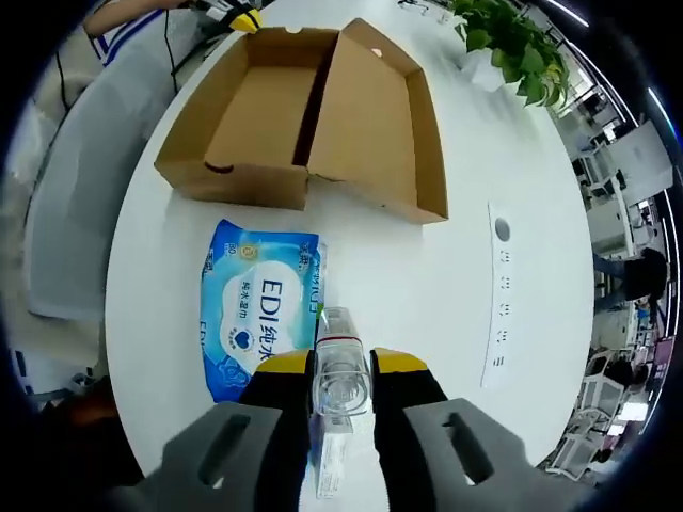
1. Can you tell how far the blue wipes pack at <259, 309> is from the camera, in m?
0.184 m
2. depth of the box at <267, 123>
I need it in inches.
10.3 in
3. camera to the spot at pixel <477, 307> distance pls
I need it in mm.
265 mm
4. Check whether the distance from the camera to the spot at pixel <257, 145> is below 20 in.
yes
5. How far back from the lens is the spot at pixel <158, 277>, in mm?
204 mm
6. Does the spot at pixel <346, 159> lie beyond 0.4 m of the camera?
no
